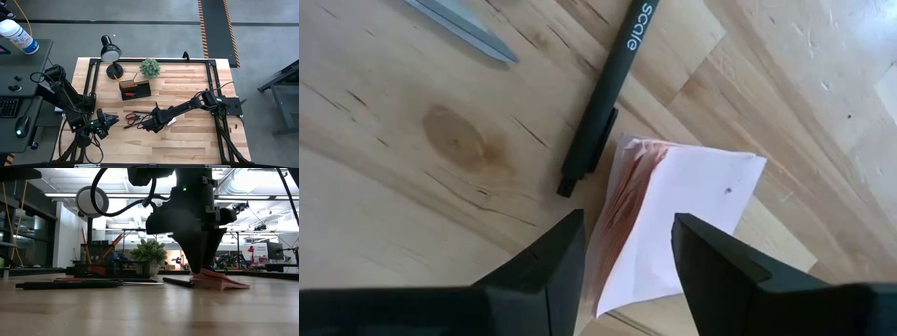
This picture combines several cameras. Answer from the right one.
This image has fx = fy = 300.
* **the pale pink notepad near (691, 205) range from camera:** 13.3 centimeters
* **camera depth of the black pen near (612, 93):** 12.2 centimeters
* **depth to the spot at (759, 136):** 15.3 centimeters
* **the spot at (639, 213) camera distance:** 11.7 centimeters
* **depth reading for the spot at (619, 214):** 12.0 centimeters
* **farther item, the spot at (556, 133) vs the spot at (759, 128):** the spot at (759, 128)
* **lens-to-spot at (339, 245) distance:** 11.4 centimeters
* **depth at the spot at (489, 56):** 11.2 centimeters
